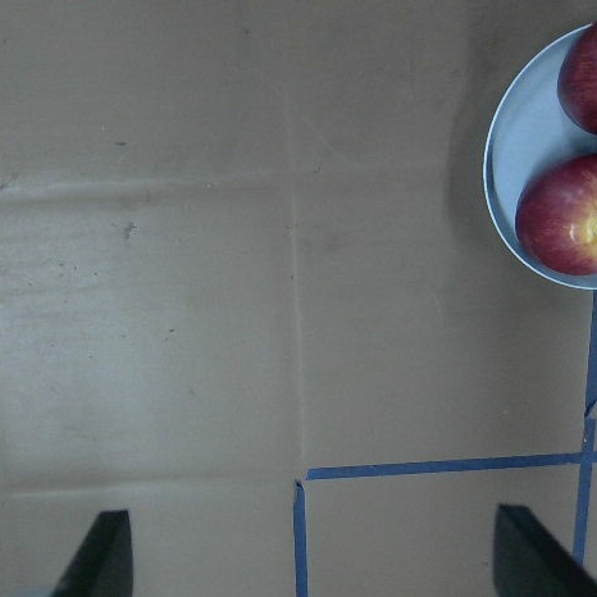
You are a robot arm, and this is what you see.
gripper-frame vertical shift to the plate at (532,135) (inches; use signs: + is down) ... -6.0
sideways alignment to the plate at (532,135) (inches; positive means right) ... 6.8
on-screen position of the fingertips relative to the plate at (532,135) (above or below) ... below
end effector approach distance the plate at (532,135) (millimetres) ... 278
